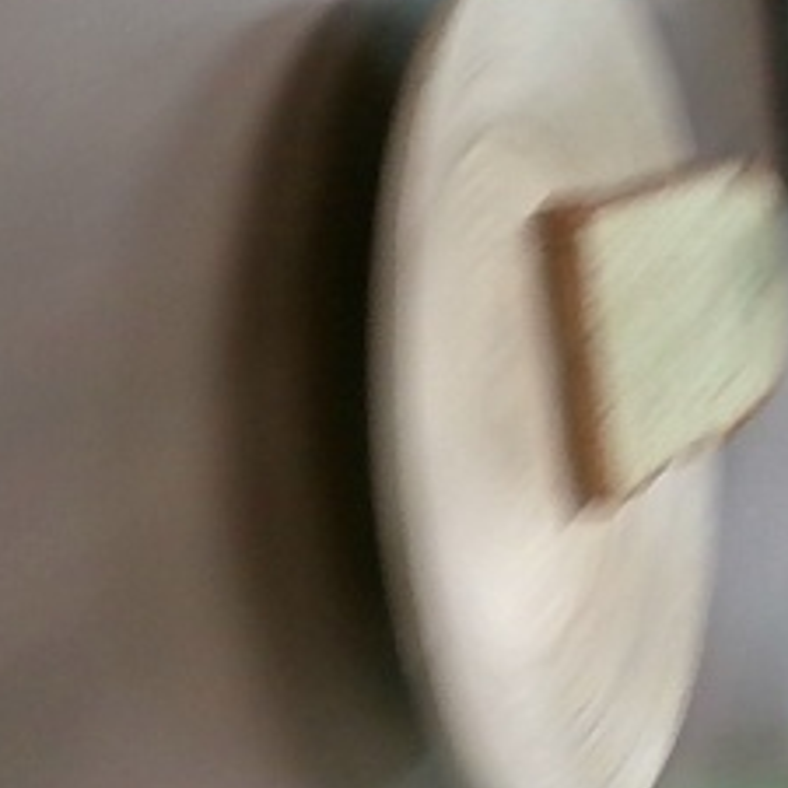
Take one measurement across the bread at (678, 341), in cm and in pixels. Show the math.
Physical size ≈ 11.1 cm
Edges: (656, 178), (693, 445)
Apparent size = sqrt((693 - 656)^2 + (445 - 178)^2) = 270 px
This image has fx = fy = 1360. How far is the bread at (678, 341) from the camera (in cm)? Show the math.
Distance from the camera = focal length * physical size / apparent size = 1360 * 11.1 / 270 = 55.9 cm
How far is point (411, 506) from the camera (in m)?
0.342
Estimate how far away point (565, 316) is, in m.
0.488
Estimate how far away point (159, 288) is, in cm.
32.1
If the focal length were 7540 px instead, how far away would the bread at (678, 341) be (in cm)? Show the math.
Distance from the camera = focal length * physical size / apparent size = 7540 * 11.1 / 270 = 310.0 cm
